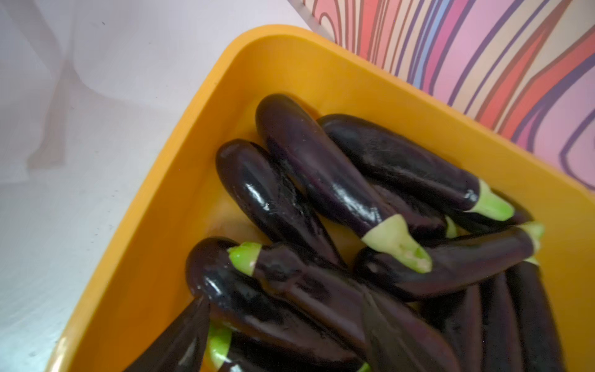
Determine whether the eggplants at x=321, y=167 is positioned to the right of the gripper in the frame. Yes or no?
Yes
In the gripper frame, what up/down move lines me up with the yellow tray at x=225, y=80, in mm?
Up: 85 mm
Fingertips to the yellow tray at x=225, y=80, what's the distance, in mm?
120 mm
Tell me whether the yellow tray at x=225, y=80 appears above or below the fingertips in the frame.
Above
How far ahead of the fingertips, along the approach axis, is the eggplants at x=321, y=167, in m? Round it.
0.06 m
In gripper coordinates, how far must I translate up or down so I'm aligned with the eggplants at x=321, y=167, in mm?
Up: 39 mm
